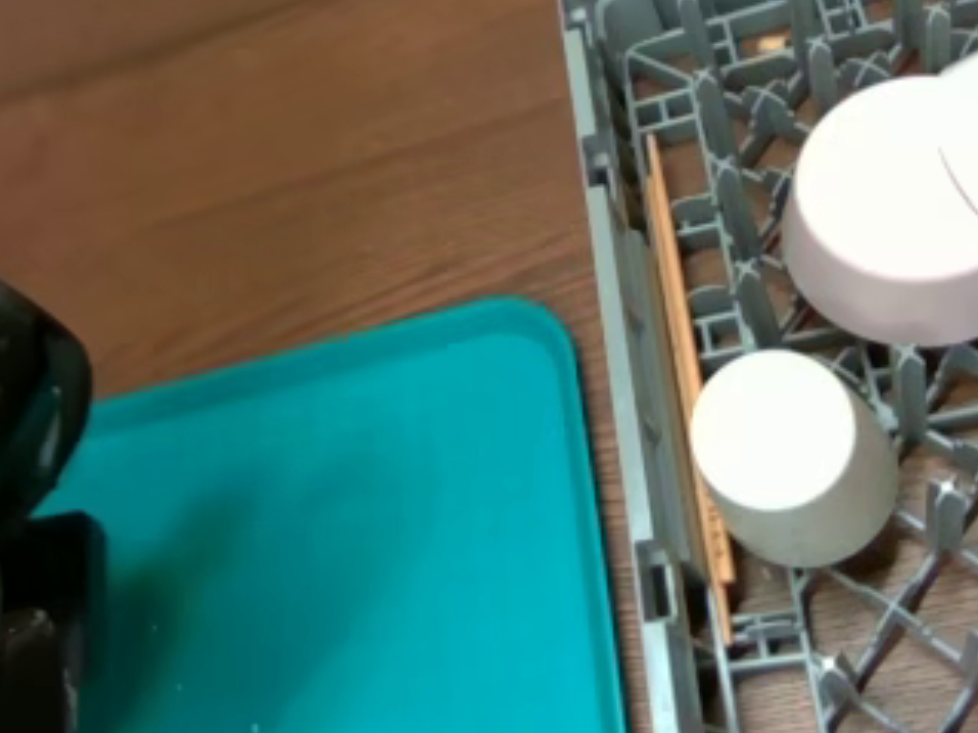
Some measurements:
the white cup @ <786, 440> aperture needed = 0.059 m
